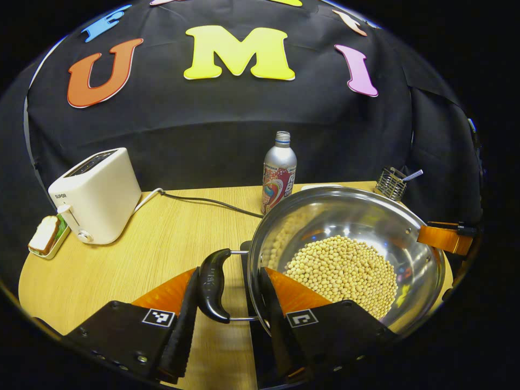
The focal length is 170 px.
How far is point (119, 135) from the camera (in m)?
0.425
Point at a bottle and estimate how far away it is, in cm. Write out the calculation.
Pixel: (279, 160)
Opposite edges: (263, 171), (295, 174)
Span in pixels = √((295 - 263)² + (174 - 171)²) = 32 px
Actual span ≈ 5.7 cm
Distance from the camera = focal length × actual span / span in pixels = 170 × 5.7 / 32 = 30.3 cm
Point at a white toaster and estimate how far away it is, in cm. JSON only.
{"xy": [96, 191], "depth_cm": 23.1}
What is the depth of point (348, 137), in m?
0.507
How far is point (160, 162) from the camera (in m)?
0.505
